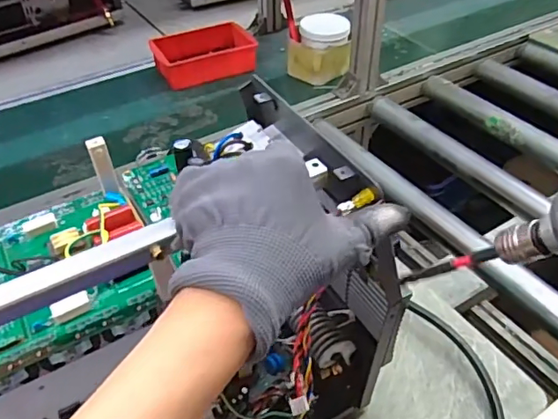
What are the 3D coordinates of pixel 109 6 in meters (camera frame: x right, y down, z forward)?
(-0.402, -0.481, 1.241)

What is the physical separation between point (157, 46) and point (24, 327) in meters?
0.842

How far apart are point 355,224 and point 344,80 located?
756 millimetres

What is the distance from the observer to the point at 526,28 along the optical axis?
4.103ft

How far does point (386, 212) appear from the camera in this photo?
0.324m

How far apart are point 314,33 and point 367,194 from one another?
0.758 metres

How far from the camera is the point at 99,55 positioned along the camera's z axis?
1.199 m

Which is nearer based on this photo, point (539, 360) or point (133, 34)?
point (539, 360)

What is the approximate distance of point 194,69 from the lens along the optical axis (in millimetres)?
1033

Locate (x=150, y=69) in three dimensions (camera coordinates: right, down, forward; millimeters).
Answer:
(-271, -295, 1102)

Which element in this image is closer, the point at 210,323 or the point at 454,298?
the point at 210,323

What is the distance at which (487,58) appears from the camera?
115.0cm

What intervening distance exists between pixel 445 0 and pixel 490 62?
34.6cm

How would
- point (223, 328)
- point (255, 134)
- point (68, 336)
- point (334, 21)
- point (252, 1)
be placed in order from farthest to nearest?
point (252, 1)
point (334, 21)
point (255, 134)
point (68, 336)
point (223, 328)

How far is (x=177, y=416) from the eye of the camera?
22.8cm

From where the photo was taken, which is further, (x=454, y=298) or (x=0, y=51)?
(x=0, y=51)

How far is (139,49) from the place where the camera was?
1220 mm

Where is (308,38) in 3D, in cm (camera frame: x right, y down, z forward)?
(5.9, -34.0, 104.0)

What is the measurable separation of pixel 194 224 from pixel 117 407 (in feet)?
0.335

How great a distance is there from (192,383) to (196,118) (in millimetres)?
777

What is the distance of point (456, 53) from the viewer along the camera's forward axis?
1.138 m

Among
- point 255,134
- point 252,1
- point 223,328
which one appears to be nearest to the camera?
point 223,328

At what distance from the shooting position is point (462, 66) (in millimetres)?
1156
